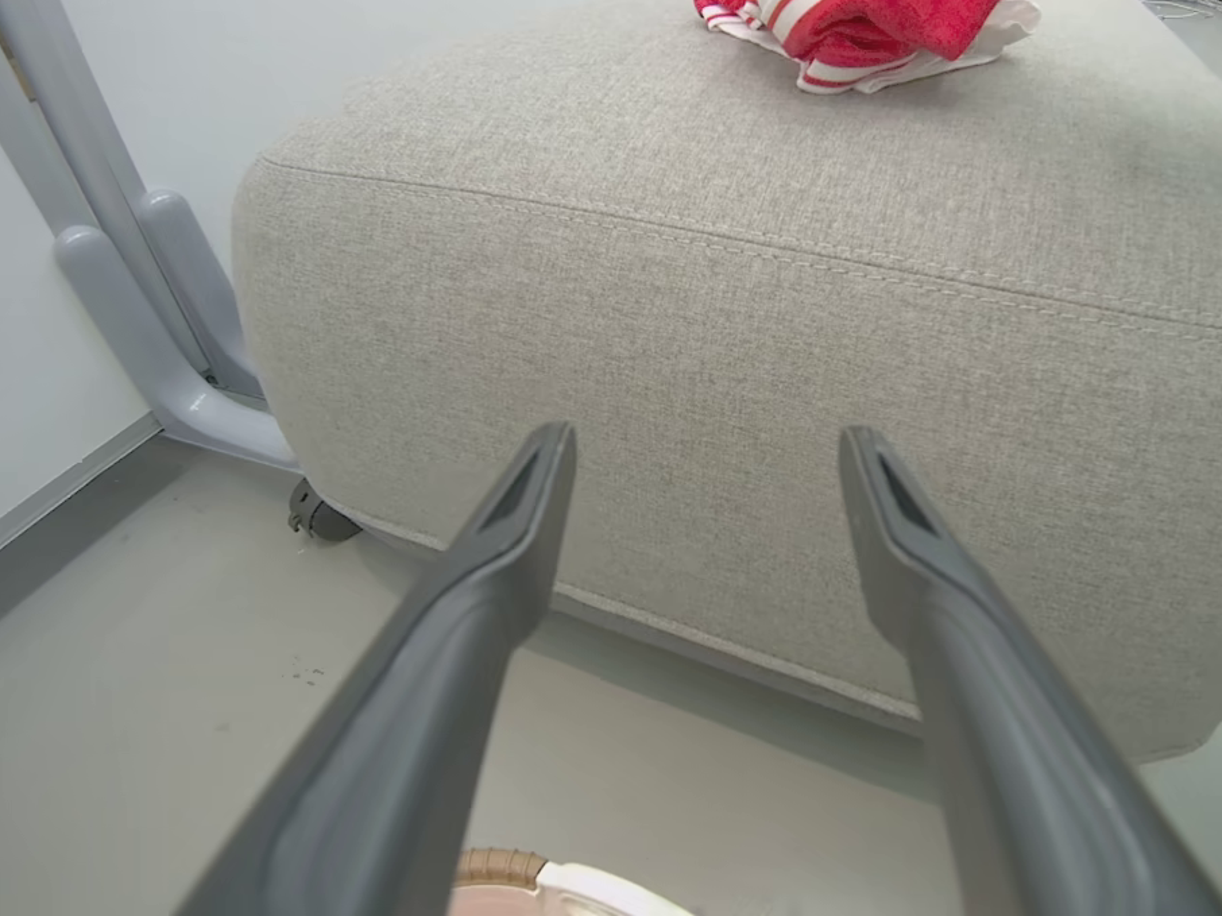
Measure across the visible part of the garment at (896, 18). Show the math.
Real size ≈ 16.3 cm
Opposite edges: (703, 18), (1037, 18)
Size in the image = 1037 - 703 = 334 px
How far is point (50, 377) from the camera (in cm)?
46.9
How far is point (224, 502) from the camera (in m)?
0.573
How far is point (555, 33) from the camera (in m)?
0.372
